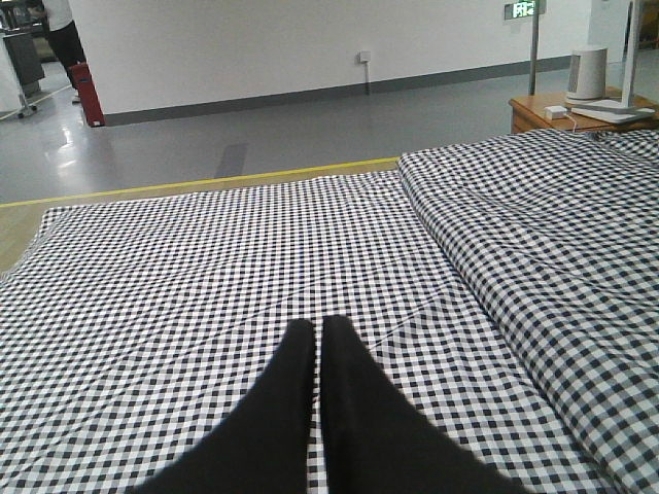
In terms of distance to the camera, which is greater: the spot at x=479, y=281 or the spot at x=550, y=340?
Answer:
the spot at x=479, y=281
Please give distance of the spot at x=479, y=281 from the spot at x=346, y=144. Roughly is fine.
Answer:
about 269 centimeters
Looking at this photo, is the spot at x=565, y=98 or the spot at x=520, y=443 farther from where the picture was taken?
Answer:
the spot at x=565, y=98
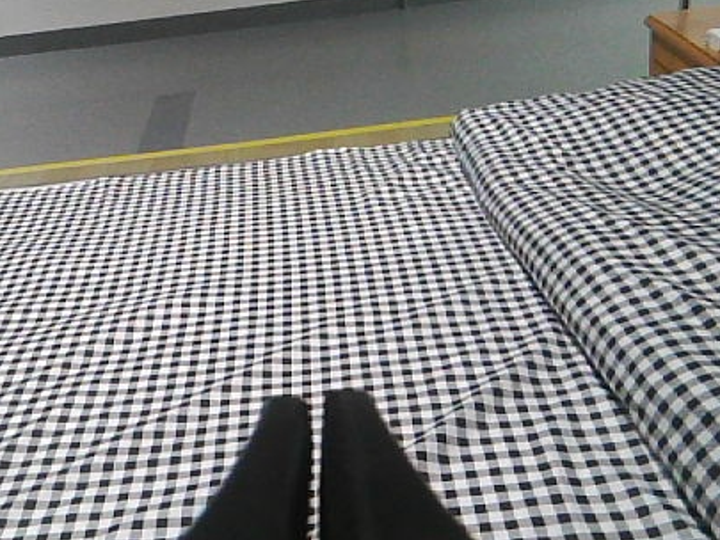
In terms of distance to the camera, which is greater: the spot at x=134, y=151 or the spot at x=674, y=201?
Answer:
the spot at x=134, y=151
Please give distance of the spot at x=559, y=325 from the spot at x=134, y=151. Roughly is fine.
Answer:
about 247 centimeters
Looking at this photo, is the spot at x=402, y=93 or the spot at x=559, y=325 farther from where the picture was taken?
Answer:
the spot at x=402, y=93
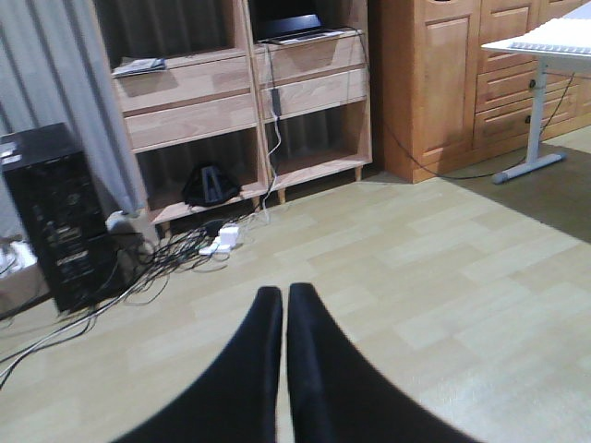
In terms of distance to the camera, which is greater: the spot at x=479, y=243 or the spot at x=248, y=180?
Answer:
the spot at x=248, y=180
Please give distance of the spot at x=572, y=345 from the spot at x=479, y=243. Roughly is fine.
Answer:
about 57 centimeters
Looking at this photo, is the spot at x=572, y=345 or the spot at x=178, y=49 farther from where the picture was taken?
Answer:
the spot at x=178, y=49
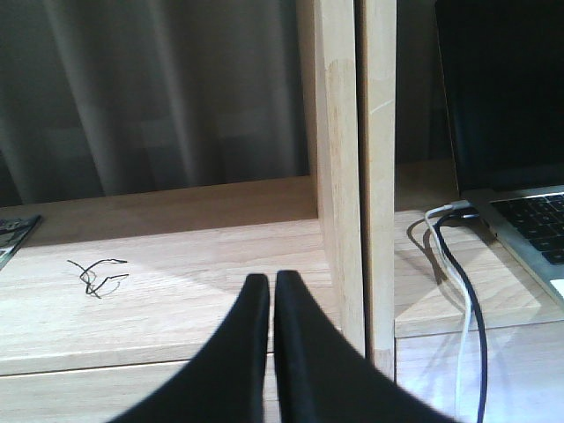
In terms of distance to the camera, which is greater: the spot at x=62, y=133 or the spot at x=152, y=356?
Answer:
the spot at x=62, y=133
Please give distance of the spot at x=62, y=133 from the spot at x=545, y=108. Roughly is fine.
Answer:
about 64 centimeters
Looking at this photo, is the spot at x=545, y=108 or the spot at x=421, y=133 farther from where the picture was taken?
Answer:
the spot at x=421, y=133
